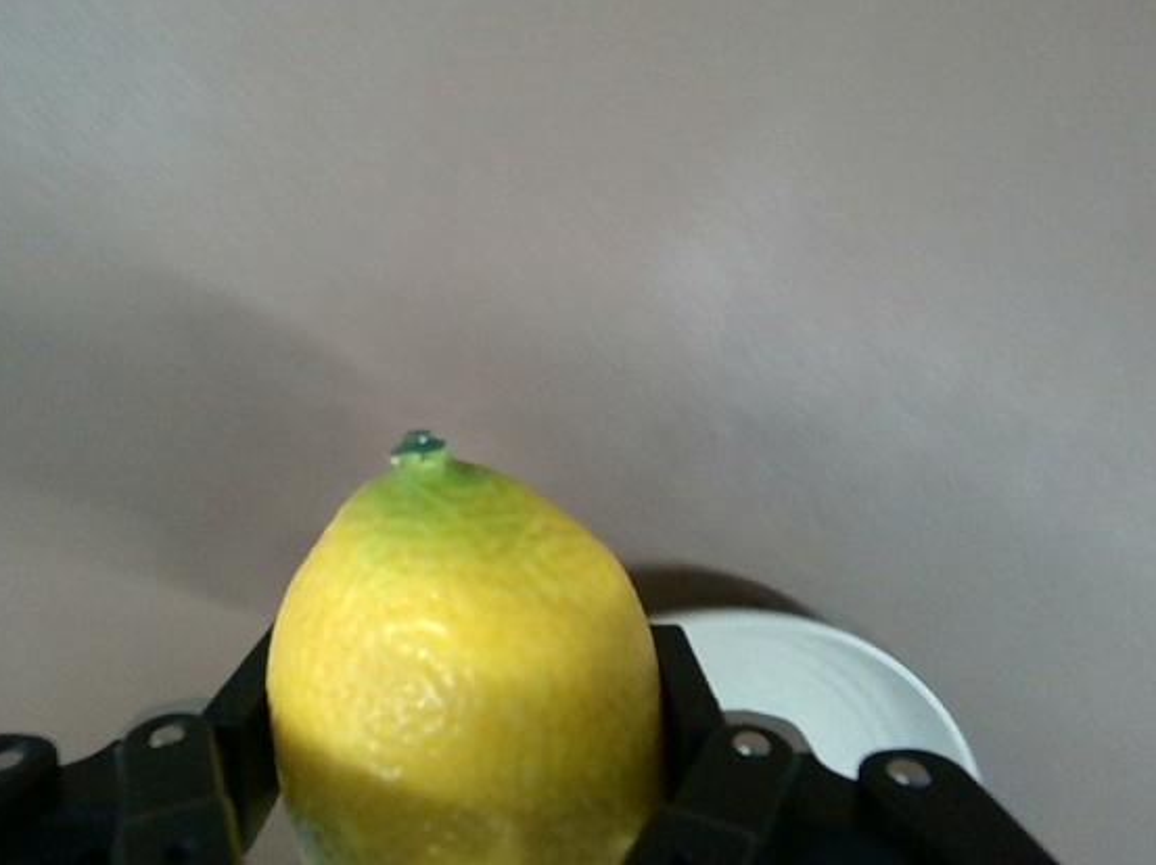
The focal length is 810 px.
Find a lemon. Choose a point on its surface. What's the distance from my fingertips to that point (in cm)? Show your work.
Where the fingertips would meet: at (480, 678), depth ≈ 16.4 cm
Lemon: at (463, 682), depth ≈ 10.5 cm
Forward = object depth − fingertip depth = 10.5 − 16.4 = -5.9 cm
Right of the fingertips ≈ 0.1 cm
Down from the fingertips ≈ -2.2 cm
Straight-line distance = √(forward² + right² + down²) = √((-5.9)² + 0.1² + (-2.2)²) = 6.3 cm
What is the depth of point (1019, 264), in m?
0.258
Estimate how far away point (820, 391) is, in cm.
25.3
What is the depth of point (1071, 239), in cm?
26.0
